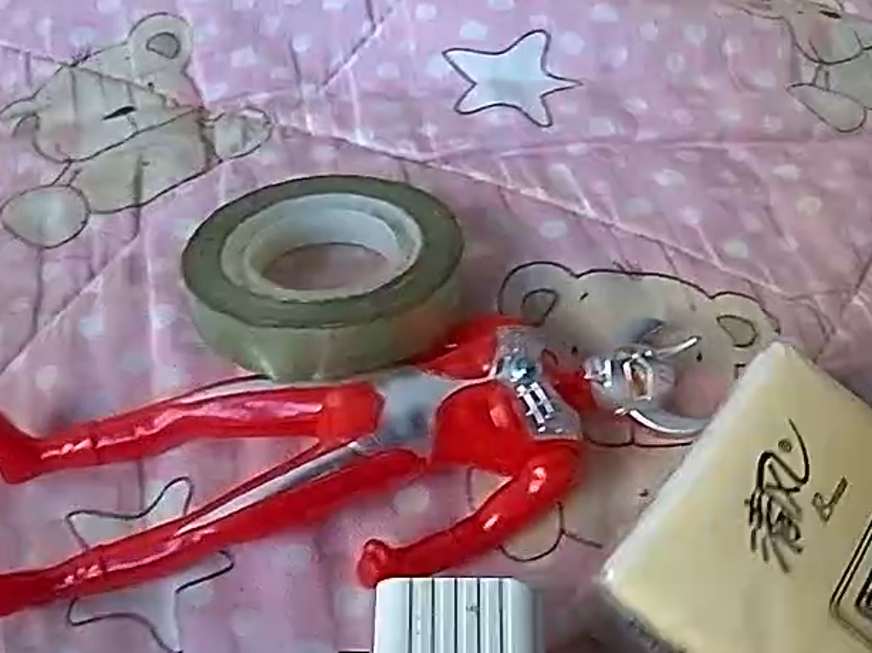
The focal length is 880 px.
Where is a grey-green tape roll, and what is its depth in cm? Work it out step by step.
Position in the image: (293, 335)
Edge pixels: (183, 277), (456, 277)
Span in the image = 456 − 183 = 273 px
True span ≈ 4.6 cm
Depth = focal length × true span ÷ span in the image = 880 × 4.6 ÷ 273 = 14.8 cm
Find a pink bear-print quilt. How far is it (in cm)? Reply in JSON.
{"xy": [757, 9], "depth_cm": 20.2}
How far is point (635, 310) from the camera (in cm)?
15.8
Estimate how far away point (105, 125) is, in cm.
17.0
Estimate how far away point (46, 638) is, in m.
0.13
